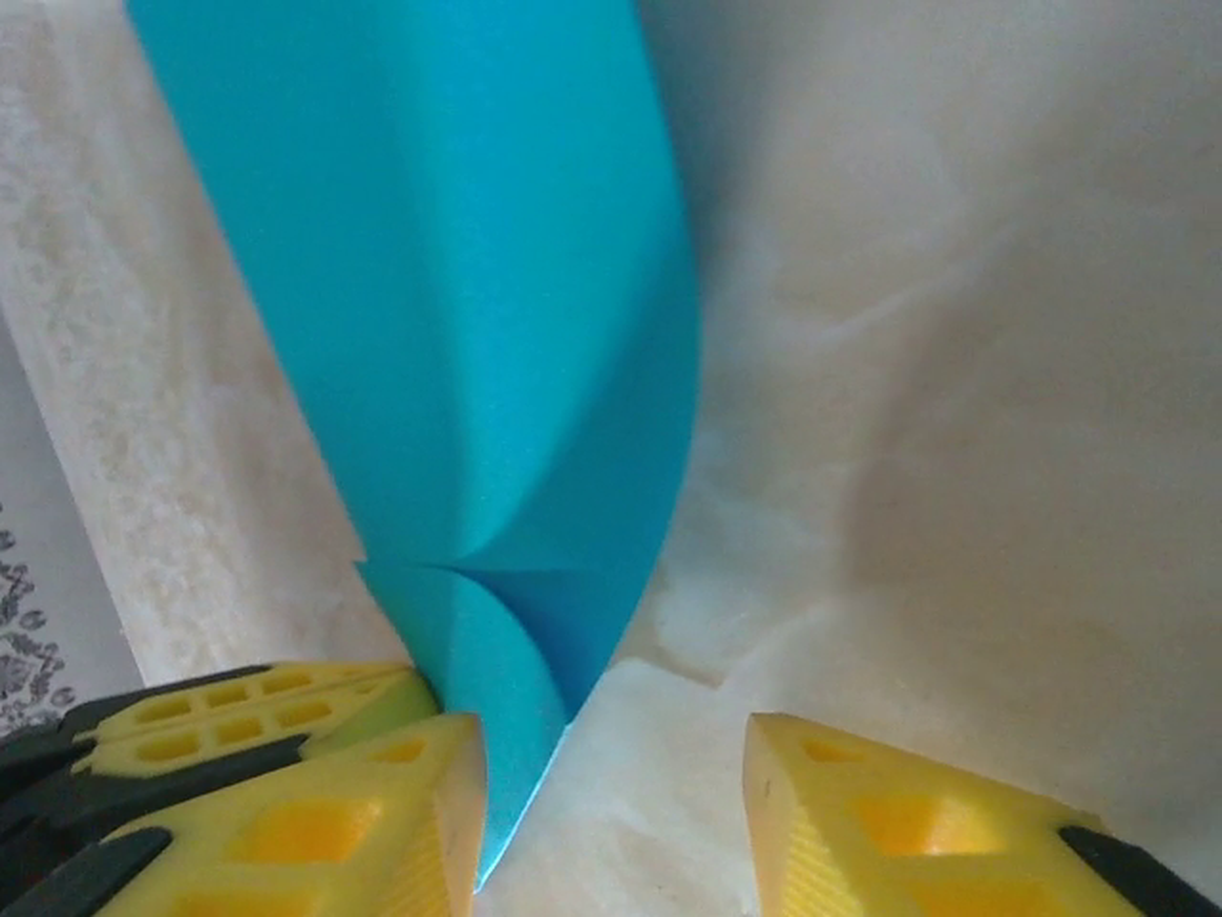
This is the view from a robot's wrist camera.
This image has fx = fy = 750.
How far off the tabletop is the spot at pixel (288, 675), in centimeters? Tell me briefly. It's 2.4 cm up.
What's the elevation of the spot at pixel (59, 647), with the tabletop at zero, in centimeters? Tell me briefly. It's 3.4 cm up.
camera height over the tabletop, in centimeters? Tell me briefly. The camera is at 7.0 cm.
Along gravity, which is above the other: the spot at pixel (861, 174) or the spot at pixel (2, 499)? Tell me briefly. The spot at pixel (2, 499) is higher.
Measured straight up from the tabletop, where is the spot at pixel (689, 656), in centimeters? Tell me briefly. Its height is 0.0 cm.
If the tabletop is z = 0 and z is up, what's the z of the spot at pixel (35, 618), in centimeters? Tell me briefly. It's 4.0 cm up.
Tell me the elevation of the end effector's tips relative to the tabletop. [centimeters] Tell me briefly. The tips are 1.9 cm up.
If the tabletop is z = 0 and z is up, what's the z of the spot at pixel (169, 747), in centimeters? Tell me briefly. Its height is 5.2 cm.
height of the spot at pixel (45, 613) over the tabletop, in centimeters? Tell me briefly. It's 3.4 cm up.
